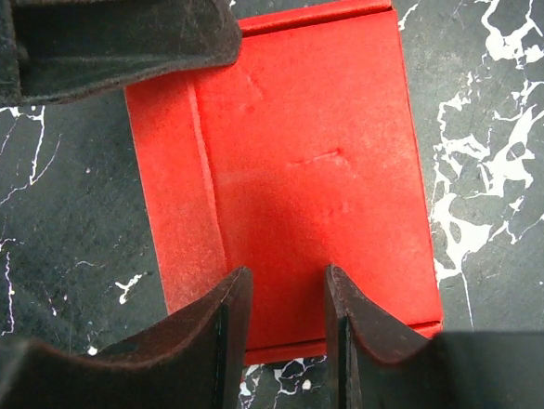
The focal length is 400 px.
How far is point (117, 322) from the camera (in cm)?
18.1
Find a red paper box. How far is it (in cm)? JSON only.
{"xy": [277, 146], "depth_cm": 14.9}
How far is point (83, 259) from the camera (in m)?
0.18
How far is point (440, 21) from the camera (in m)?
0.17
